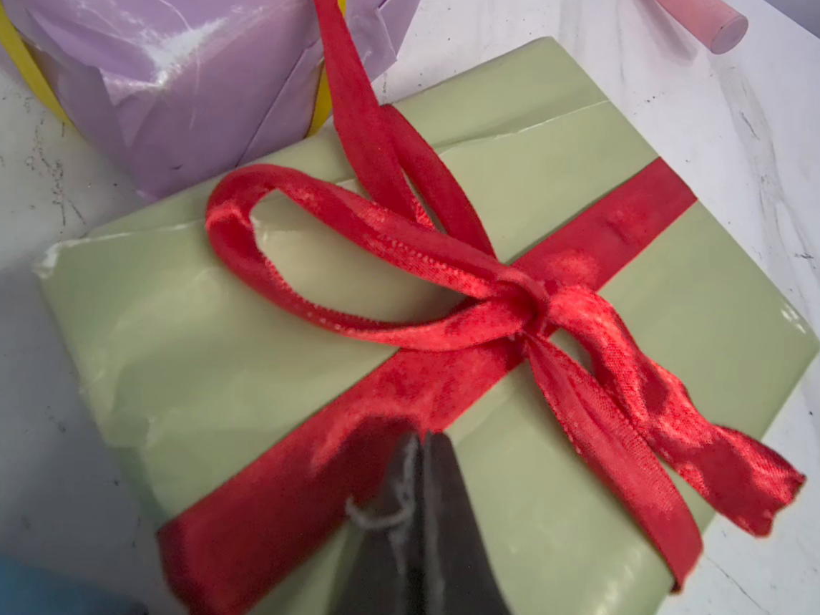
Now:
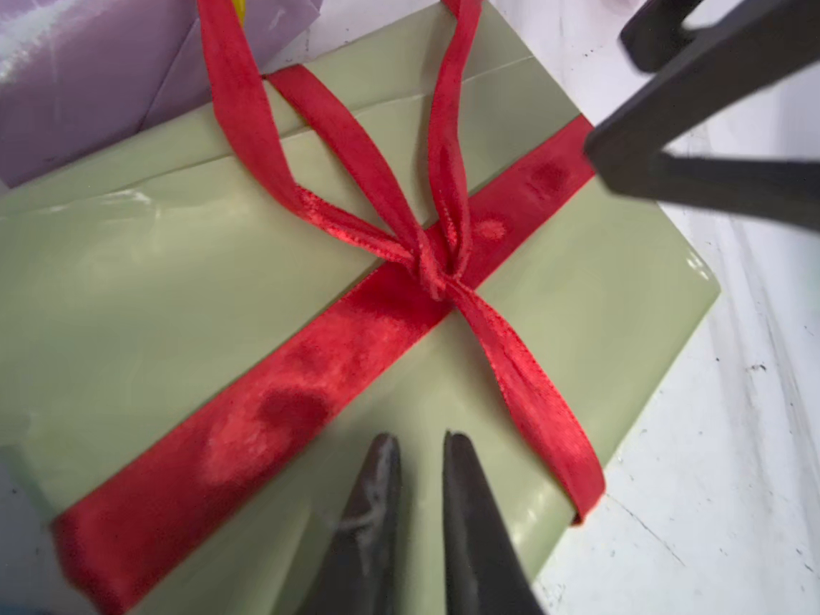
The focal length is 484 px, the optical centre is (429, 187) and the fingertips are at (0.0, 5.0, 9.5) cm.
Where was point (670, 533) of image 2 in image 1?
[772, 603]
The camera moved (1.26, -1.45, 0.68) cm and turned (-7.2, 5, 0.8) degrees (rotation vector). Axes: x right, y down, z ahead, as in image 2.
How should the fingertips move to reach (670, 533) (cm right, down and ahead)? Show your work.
Match in image 1: (772, 603)
Lens distortion: small
Corrected for the turn = (772, 603) rotated by (7.2, -5, -0.8) degrees = (691, 486)
Shift in y = 486 - 533 = -47 px
Pixels from centre = 486 - 187 = 299 px
Depth = (focal length * move down - pixels from centre * move ahead) / shift = (484 * (-1.45) - 299 * 0.68) / (-47) = (-701.8 - 203.32) / (-47) = -905.12 / (-47) = 19.3 cm
Right of the camera ≈ 9.6 cm
Down from the camera ≈ 13.0 cm
Offset = (right, down, depth) - fingertips = (9.6, 13.0, 19.3) - (0.0, 5.0, 9.5) = (9.6, 8.0, 9.8) cm
Is that point where the fingertips would close? no
